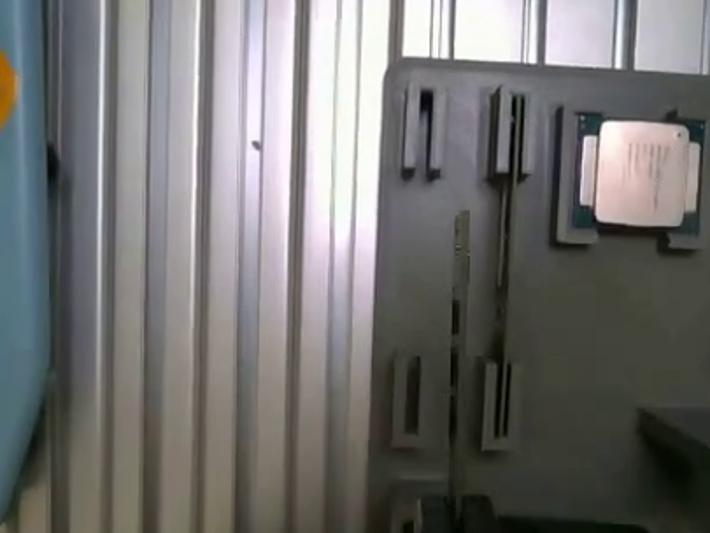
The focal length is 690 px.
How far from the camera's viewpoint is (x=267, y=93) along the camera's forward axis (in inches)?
11.93

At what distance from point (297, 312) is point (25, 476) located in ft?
0.45

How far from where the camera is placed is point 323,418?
299 millimetres

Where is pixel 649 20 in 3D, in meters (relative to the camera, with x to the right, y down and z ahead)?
(0.128, -0.107, 0.297)

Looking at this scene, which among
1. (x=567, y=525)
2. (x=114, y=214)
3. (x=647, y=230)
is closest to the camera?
(x=567, y=525)

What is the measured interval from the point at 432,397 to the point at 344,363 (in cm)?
4.1

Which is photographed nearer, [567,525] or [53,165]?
[567,525]

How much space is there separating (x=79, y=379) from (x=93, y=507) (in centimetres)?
5.6

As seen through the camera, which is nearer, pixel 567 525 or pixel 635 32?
pixel 567 525

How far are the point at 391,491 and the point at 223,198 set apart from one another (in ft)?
0.47

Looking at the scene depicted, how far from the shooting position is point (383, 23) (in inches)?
11.87

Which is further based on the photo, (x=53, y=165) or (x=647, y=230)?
(x=53, y=165)

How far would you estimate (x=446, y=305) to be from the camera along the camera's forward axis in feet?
0.95

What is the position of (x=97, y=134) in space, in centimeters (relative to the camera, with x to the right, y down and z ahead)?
(-10.9, -5.6, 30.4)

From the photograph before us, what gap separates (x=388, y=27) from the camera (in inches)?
11.87

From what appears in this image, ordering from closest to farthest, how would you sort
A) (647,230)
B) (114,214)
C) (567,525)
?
(567,525) → (647,230) → (114,214)

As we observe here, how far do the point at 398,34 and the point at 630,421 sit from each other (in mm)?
194

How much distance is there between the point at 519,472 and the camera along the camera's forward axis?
0.942 ft

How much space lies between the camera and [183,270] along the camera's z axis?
0.30 meters

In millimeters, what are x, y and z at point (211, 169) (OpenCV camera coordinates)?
(-61, -41, 303)

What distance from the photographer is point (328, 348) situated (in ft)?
0.98

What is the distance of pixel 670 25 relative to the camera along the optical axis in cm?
29.6

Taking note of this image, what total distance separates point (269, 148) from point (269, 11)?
0.190 feet
